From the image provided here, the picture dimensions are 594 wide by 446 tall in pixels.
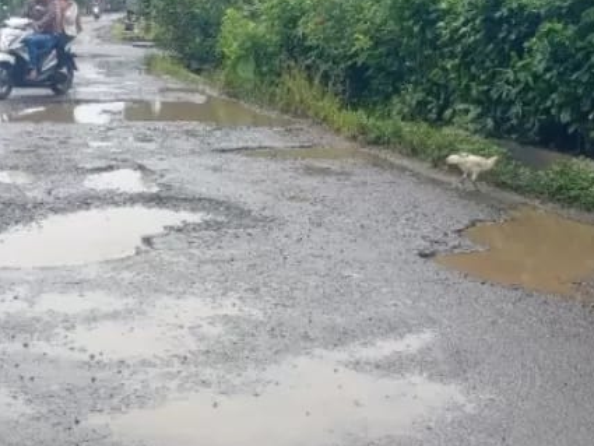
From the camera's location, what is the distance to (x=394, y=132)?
458 inches

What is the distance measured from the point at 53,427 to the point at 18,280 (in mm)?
2139

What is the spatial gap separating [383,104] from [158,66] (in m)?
10.2

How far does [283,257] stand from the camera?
22.9 ft

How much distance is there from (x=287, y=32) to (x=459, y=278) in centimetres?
935

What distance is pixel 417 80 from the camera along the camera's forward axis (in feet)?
40.3

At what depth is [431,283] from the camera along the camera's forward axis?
6519 millimetres

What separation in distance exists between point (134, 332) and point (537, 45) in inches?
226

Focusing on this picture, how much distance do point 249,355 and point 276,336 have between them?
1.07 feet

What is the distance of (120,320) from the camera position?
18.2 feet

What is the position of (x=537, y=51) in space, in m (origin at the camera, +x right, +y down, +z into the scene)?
(2.12, -1.53, 9.84)

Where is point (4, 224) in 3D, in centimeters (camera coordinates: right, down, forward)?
(-207, 1, 758)

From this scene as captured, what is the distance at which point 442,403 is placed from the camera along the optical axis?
4663mm

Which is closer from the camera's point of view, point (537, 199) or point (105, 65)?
point (537, 199)

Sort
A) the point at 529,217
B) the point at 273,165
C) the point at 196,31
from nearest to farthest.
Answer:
the point at 529,217
the point at 273,165
the point at 196,31

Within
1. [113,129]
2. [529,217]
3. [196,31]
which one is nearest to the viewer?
[529,217]

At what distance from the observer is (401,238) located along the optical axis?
7651 mm

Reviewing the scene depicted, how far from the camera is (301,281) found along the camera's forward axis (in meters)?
6.42

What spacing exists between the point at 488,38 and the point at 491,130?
90 centimetres

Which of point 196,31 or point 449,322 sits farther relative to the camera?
point 196,31

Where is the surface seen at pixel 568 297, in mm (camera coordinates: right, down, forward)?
(1541, 422, 6375)

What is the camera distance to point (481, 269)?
22.8 ft

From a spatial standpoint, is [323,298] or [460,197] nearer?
[323,298]
